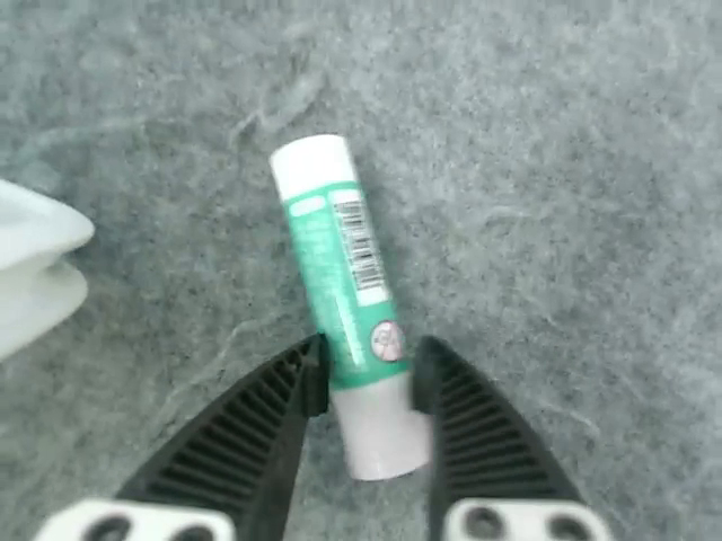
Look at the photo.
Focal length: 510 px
Query: How wide must the gripper open to fit around the green glue stick at (337,282), in centimetres?
Result: 2.0 cm.
Query: Determine the length of the green glue stick at (337,282). In centimetres, please.
Result: 8.4 cm.
